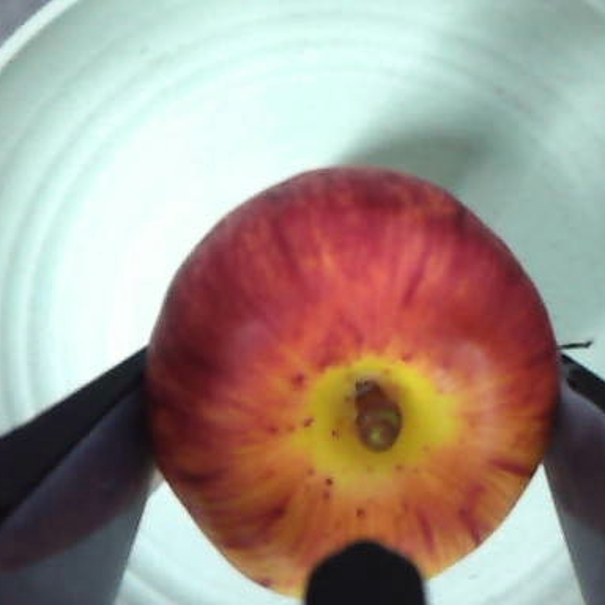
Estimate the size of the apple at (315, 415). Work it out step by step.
Actual span ~ 6.3 cm
Endpoints: (201, 530), (496, 236)
Span in the image = sqrt((496 - 201)**2 + (530 - 236)**2) = 416 px
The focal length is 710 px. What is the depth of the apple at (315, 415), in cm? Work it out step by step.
Distance from the camera = focal length * actual span / span in the image = 710 * 6.3 / 416 = 10.8 cm
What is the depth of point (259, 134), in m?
0.179
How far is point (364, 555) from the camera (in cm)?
6.7
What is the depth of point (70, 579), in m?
0.095
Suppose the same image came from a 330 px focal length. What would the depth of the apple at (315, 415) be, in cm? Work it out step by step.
Distance from the camera = focal length * actual span / span in the image = 330 * 6.3 / 416 = 5.0 cm
